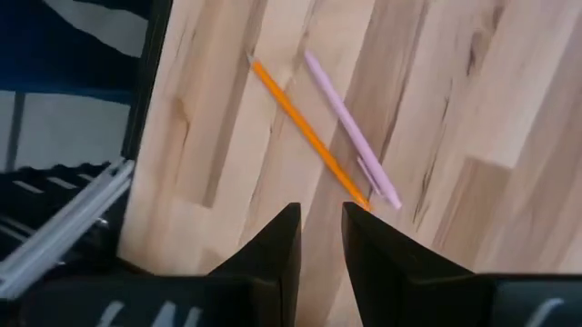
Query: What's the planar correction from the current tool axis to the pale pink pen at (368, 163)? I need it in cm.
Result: right 4.7, down 2.5
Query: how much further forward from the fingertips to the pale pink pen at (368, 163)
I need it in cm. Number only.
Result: 12.4
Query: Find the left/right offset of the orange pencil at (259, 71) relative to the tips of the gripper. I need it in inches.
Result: left 1.7
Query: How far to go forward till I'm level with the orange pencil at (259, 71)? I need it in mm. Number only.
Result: 170
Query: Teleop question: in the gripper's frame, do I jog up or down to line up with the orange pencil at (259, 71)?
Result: up
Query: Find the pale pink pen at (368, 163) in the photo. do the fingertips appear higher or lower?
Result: lower
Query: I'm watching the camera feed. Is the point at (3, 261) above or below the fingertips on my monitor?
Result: below
